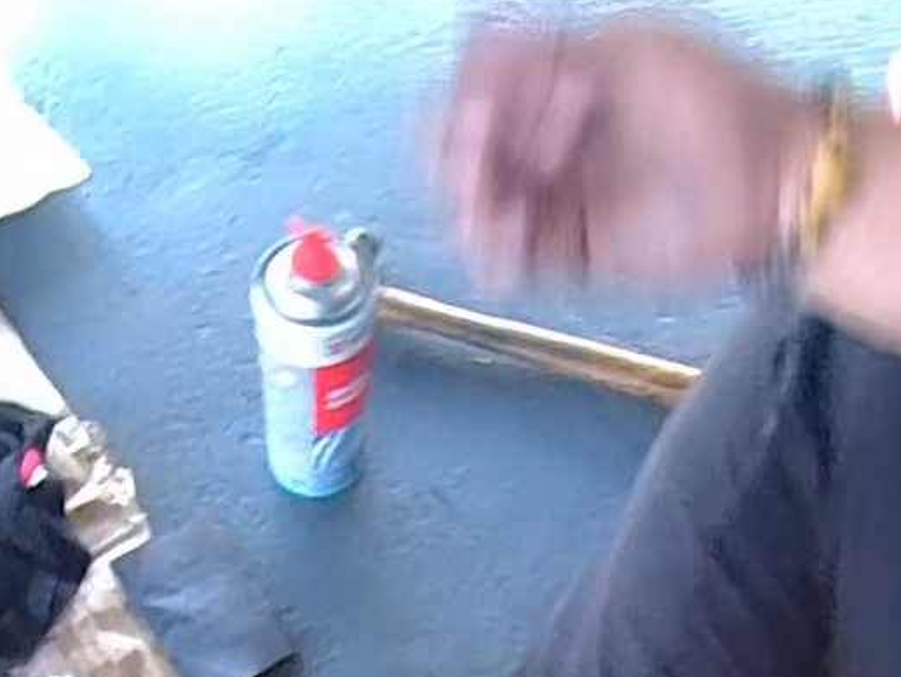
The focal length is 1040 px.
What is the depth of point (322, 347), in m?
0.592
